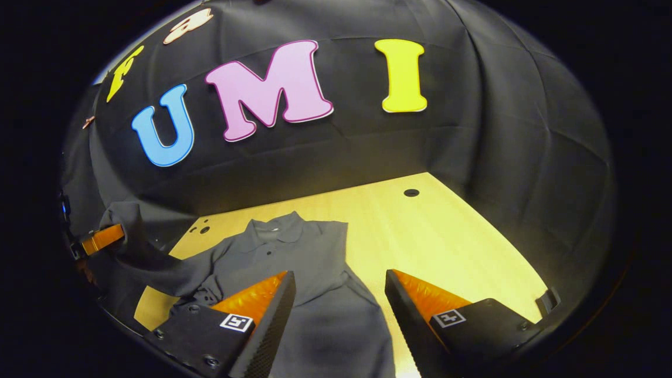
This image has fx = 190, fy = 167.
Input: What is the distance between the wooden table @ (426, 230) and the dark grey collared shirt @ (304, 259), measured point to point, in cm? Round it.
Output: 30 cm
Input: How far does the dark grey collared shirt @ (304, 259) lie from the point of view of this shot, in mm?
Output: 408 mm
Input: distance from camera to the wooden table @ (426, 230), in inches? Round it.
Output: 16 in
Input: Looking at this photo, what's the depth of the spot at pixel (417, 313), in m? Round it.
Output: 0.07 m
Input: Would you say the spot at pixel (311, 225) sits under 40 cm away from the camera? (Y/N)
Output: N
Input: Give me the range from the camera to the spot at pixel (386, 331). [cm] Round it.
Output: 20 cm
